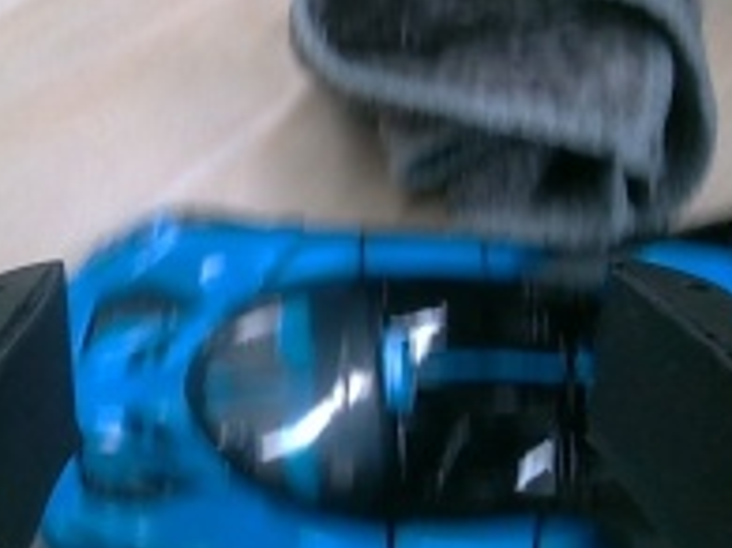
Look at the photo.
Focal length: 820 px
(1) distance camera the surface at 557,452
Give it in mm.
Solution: 137 millimeters
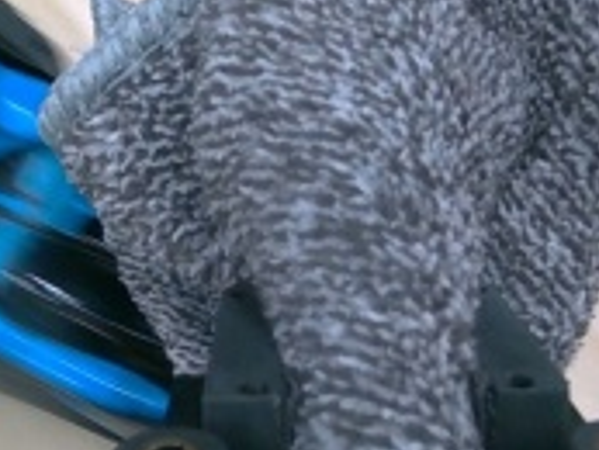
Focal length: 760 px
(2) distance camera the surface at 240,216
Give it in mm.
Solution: 89 millimeters
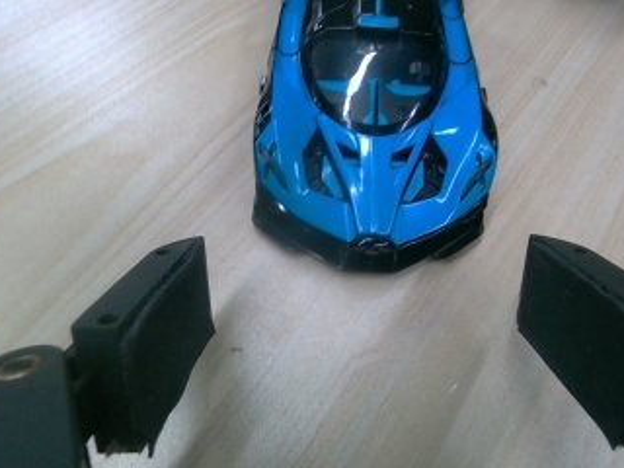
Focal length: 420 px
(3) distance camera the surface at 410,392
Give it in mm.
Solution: 106 millimeters
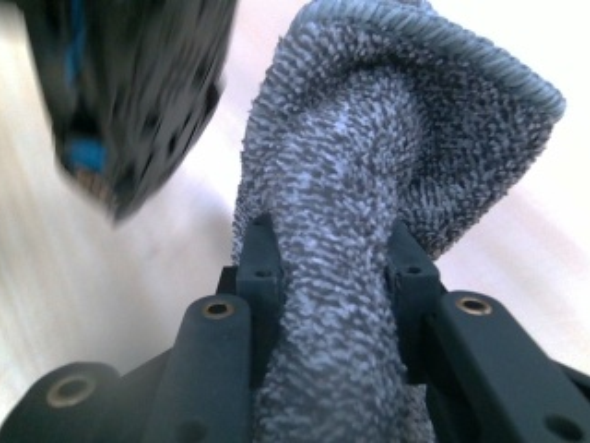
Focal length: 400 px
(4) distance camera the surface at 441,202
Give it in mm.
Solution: 99 millimeters
